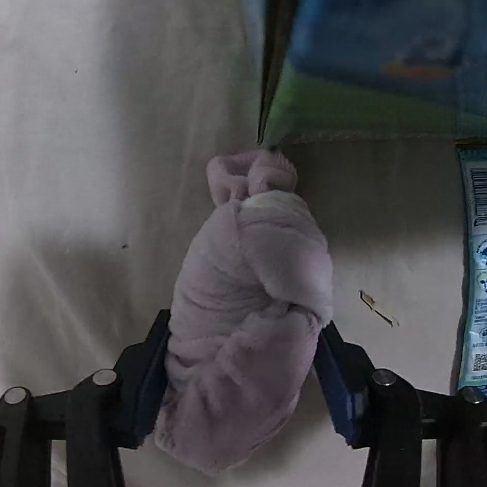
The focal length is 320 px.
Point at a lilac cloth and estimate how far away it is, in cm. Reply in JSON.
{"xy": [252, 293], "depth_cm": 8.1}
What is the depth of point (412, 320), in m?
0.107
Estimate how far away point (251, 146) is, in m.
0.104
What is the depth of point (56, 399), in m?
0.066
